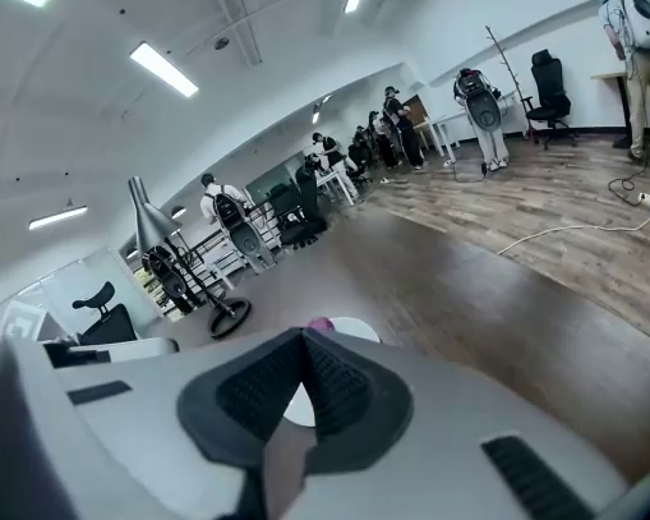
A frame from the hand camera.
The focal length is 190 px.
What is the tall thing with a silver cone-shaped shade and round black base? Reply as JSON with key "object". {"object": "lamp"}
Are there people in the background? Yes, several people.
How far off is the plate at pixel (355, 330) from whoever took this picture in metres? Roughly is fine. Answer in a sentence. I'd say 0.3 meters.
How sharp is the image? The image is somewhat soft and blurry, especially in the background.
